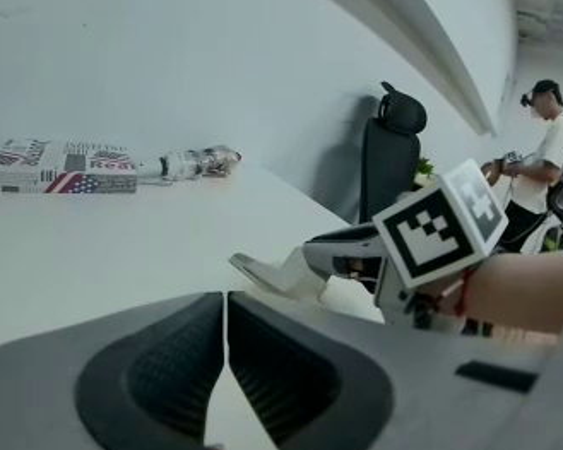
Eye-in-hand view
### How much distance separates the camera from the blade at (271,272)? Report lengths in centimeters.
Approximately 35.0 centimetres.

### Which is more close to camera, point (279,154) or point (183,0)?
Point (183,0) is nearer the lens.

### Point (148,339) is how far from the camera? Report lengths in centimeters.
Estimated at 7.1 centimetres.

